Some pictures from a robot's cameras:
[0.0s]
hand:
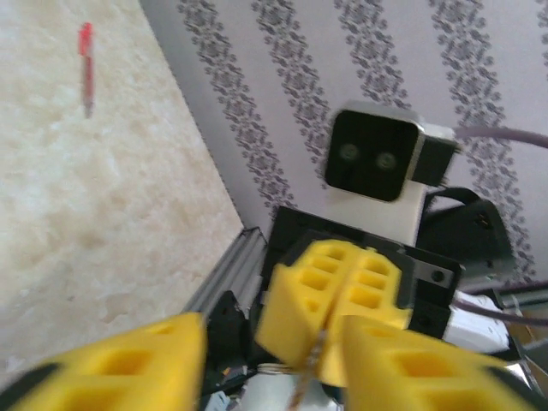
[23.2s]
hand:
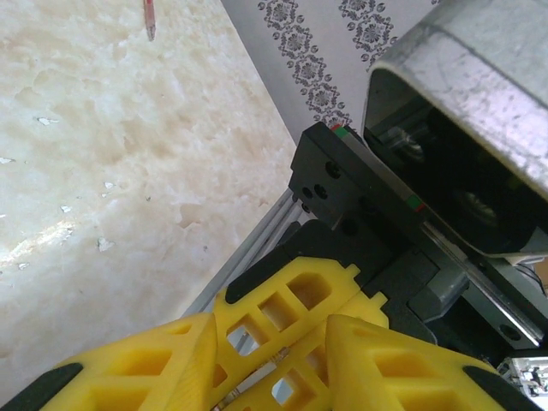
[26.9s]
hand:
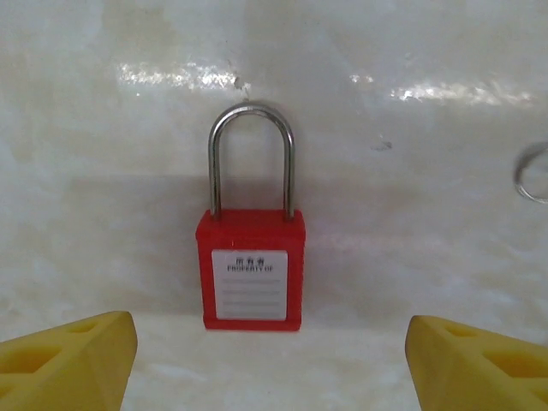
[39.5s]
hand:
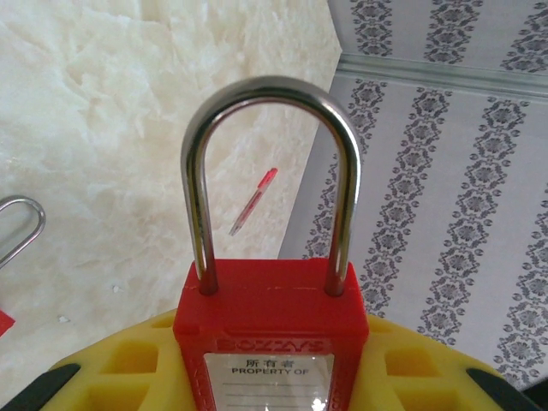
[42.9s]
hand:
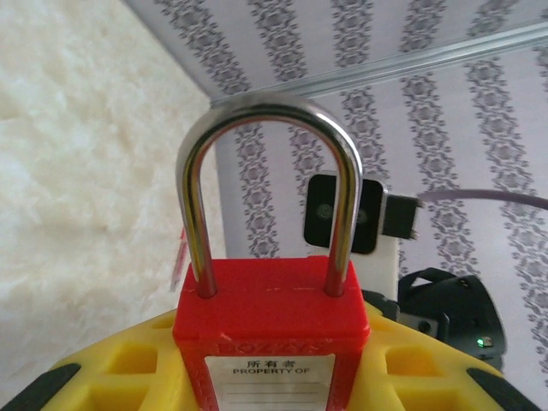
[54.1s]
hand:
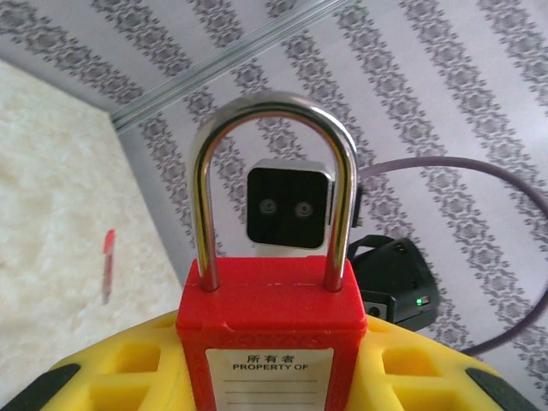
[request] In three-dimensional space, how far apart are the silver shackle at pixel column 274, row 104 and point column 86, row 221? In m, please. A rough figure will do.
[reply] 0.57 m
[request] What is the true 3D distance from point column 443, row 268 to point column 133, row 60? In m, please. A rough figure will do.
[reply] 0.78 m
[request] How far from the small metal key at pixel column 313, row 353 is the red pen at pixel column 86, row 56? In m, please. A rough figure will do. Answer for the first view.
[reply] 0.48 m
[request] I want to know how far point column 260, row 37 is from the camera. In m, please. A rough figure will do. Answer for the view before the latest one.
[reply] 0.63 m
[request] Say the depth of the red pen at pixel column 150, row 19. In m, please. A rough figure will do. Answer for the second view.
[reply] 0.43 m
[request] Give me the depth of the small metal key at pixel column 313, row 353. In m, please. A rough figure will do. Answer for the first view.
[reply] 0.10 m
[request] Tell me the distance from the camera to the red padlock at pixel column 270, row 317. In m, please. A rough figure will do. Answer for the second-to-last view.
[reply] 0.07 m
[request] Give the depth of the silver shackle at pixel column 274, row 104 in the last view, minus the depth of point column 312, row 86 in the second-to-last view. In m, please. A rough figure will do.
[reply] -0.73 m
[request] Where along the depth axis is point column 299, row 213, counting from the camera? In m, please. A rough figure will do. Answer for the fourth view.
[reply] 0.77 m
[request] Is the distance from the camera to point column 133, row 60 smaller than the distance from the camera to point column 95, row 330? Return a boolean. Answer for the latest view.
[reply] False
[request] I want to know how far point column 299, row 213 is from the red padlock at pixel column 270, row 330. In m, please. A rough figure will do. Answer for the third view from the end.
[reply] 0.71 m
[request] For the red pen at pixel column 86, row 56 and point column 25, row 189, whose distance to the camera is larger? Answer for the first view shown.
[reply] The red pen at pixel column 86, row 56
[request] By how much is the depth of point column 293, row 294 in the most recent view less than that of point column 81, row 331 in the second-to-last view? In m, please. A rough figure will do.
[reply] 0.24 m
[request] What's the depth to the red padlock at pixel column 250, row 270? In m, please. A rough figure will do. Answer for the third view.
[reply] 0.12 m
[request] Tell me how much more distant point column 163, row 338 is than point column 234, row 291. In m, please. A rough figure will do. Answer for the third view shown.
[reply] 0.04 m
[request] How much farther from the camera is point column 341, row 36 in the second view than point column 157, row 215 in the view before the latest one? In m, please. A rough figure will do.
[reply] 0.13 m
